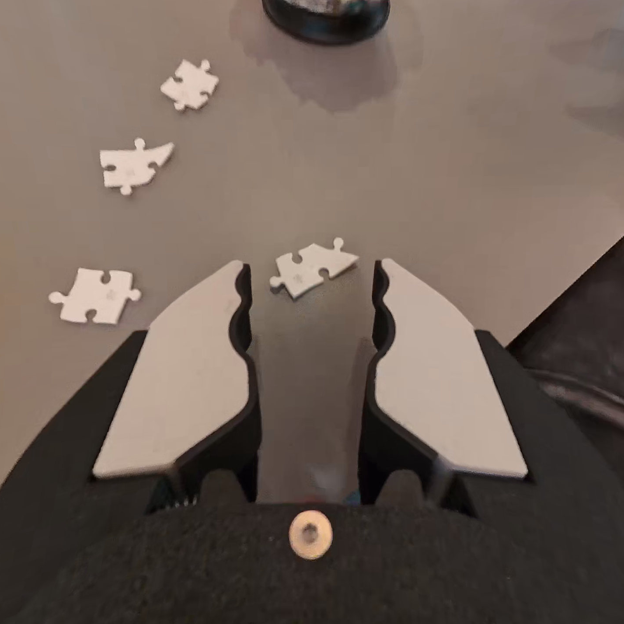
From where the picture was taken, the spot at pixel column 415, row 50 is about 23 cm away.
From where the picture was taken, the spot at pixel column 207, row 444 is about 7 cm away.
From where the picture was taken, the spot at pixel column 379, row 488 is about 17 cm away.
From where the picture was taken, the spot at pixel column 538, row 323 is about 23 cm away.
From where the picture was taken, the spot at pixel column 102, row 472 is about 6 cm away.
From where the picture was taken, the spot at pixel column 460, row 214 is about 20 cm away.
The spot at pixel column 207, row 444 and the spot at pixel column 460, row 214 are 19 cm apart.
Going straight from the spot at pixel column 415, row 50 to the spot at pixel column 102, row 472 covers 29 cm.
